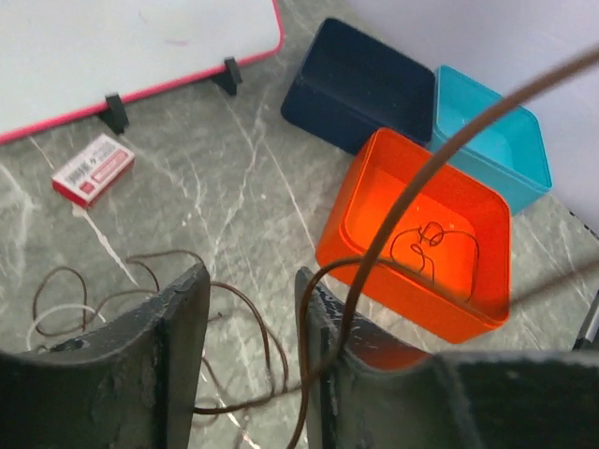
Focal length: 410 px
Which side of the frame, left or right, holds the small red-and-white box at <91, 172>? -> left
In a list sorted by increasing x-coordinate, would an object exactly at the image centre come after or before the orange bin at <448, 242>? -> before
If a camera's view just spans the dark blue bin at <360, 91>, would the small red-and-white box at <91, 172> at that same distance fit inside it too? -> yes
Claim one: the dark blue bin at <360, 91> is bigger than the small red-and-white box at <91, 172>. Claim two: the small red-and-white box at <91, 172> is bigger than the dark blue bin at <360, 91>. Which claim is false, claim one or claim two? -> claim two
